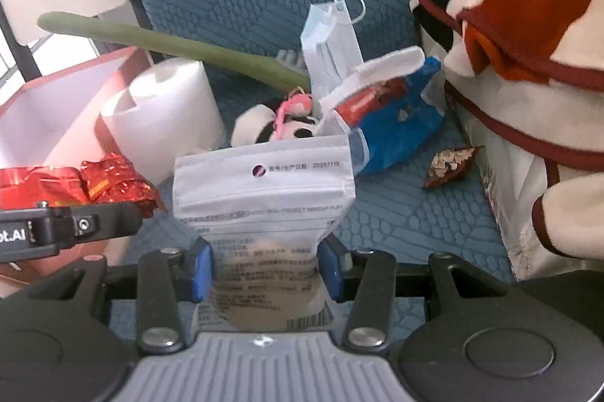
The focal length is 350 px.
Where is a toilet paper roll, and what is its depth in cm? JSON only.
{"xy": [168, 116], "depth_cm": 38.5}
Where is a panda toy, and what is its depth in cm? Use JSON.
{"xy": [273, 120], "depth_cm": 36.7}
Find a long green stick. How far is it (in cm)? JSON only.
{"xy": [265, 69], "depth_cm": 41.0}
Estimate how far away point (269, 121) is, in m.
0.368
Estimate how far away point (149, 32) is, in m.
0.413
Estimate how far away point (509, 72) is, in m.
0.207
